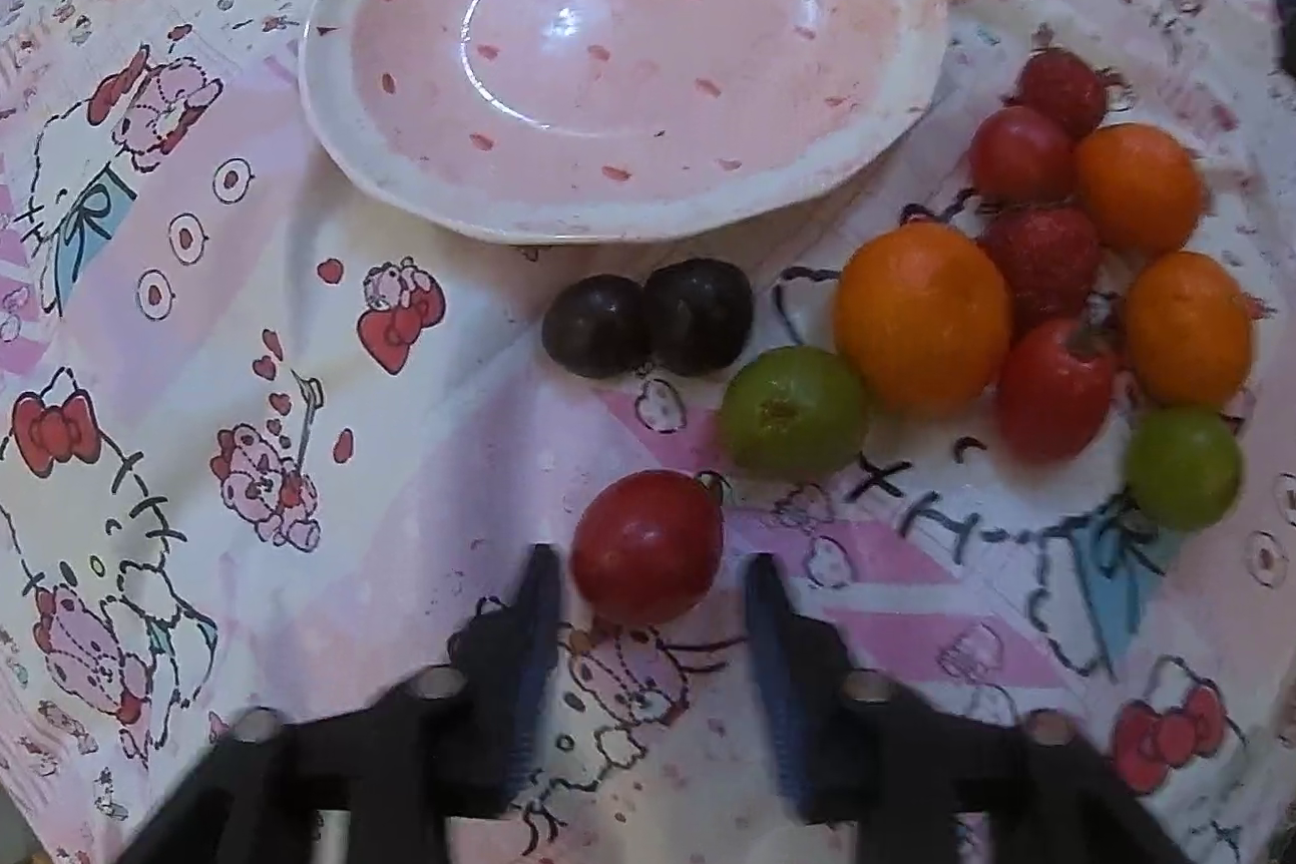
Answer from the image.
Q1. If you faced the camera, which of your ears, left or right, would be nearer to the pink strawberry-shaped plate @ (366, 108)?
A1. right

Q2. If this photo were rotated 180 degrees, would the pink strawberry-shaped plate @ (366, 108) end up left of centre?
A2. no

